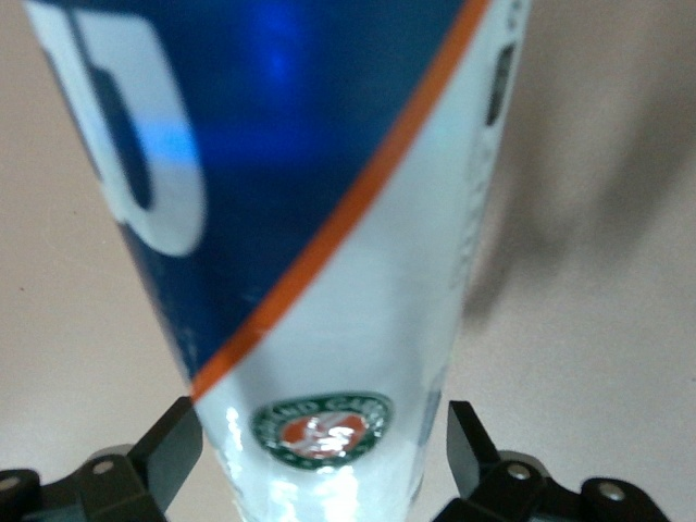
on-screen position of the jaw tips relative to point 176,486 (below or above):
above
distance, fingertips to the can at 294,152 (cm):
14.0
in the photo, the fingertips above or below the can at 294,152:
below
